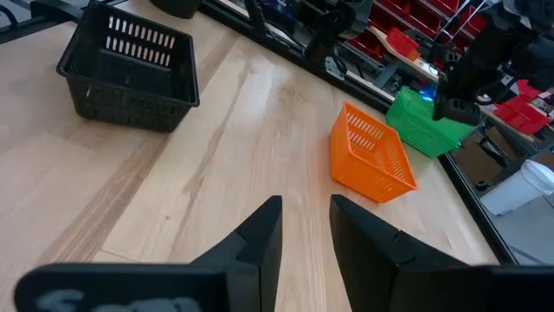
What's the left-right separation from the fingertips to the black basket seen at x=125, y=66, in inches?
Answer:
Left: 7.7 inches.
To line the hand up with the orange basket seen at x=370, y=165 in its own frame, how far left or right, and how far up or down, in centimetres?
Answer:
Right: 10.3 centimetres / down: 7.4 centimetres.
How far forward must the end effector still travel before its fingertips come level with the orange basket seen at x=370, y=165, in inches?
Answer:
About 8.9 inches.
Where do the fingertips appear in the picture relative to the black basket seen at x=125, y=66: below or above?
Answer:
Below.
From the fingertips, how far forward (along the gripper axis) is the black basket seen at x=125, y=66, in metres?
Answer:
About 0.261 metres.
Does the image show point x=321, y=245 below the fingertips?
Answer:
Yes.
